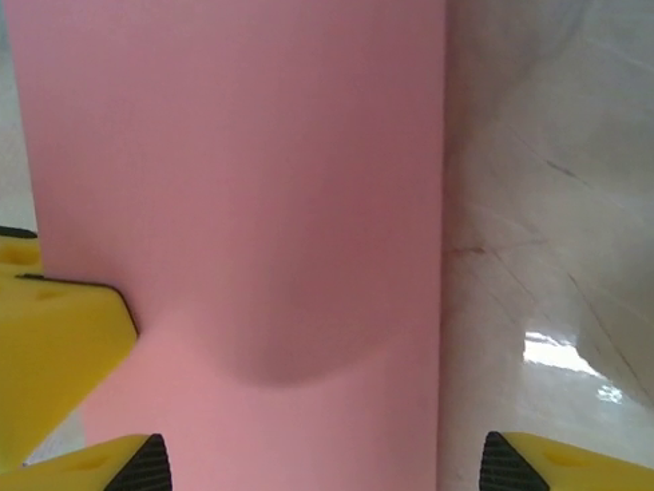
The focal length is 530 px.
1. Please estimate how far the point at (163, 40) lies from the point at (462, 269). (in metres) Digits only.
0.074
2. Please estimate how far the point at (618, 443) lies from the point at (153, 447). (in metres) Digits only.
0.087
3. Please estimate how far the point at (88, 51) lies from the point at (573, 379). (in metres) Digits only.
0.113
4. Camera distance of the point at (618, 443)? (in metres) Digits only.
0.101
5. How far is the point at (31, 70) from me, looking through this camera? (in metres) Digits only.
0.102
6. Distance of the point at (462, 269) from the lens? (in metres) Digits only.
0.113
